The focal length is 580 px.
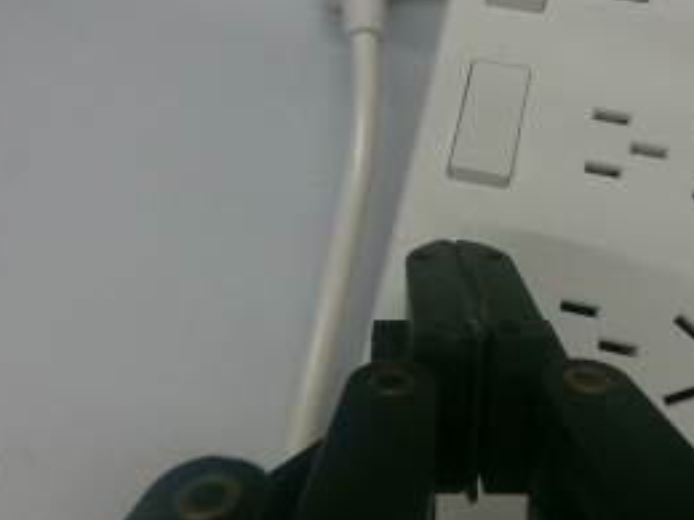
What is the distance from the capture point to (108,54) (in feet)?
0.588

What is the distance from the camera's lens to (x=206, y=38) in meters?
0.175

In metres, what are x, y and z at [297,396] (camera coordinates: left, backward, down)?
(0.011, -0.136, 0.031)

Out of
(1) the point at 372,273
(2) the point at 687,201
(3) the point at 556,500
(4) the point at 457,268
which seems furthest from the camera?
(1) the point at 372,273

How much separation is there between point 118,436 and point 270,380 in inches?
1.66

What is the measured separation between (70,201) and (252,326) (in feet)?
0.214

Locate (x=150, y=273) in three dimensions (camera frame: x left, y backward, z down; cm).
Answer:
(5.3, -16.3, 0.4)

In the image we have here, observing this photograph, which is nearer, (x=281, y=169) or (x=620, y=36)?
(x=620, y=36)

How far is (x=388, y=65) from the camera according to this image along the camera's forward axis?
6.40 inches

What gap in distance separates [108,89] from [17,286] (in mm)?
62

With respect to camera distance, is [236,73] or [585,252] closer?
[585,252]

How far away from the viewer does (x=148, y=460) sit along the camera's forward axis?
0.153 m

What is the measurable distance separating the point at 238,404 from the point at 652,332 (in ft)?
0.329

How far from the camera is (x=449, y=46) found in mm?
134

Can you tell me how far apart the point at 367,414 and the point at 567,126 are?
8.9cm

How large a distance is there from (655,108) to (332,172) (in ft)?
0.268

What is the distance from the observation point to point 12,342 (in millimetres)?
166

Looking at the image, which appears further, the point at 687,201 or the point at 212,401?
the point at 212,401

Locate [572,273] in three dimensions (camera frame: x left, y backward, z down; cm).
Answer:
(-4.8, -11.9, 0.3)

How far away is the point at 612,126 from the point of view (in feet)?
0.404

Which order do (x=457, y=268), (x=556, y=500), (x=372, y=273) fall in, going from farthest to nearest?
1. (x=372, y=273)
2. (x=457, y=268)
3. (x=556, y=500)

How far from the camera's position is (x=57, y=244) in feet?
0.557

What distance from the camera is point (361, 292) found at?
150mm
